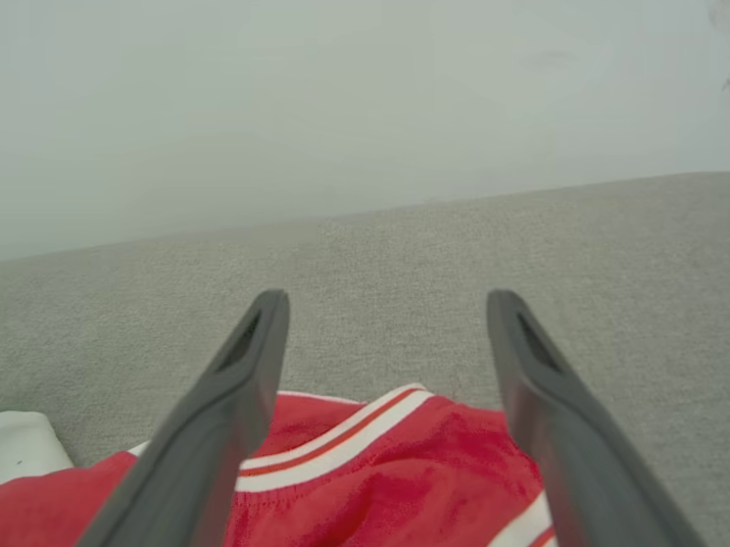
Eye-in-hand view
* **distance camera to the wall at (342, 68):** 21.2 inches
* **distance camera to the spot at pixel (640, 380):** 9.4 inches
* **distance camera to the spot at pixel (435, 216):** 16.3 inches
* **distance camera to the spot at pixel (409, 532):** 6.8 inches
* **distance camera to the spot at pixel (688, 228):** 13.4 inches
* **distance camera to the spot at pixel (217, 34):** 20.7 inches
